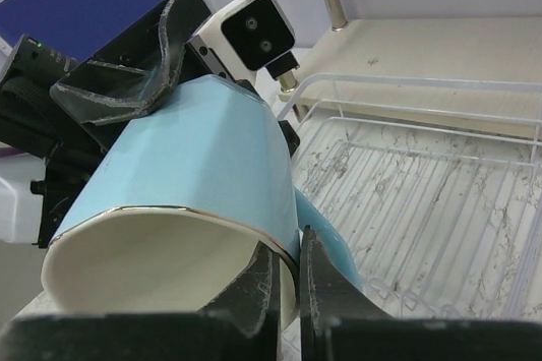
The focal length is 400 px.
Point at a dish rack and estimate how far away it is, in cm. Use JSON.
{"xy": [434, 173], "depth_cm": 49.5}
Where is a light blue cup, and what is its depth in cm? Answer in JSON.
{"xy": [229, 168], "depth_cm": 13.2}
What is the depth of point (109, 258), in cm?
14.3
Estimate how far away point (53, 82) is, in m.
0.253
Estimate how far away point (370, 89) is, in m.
0.539
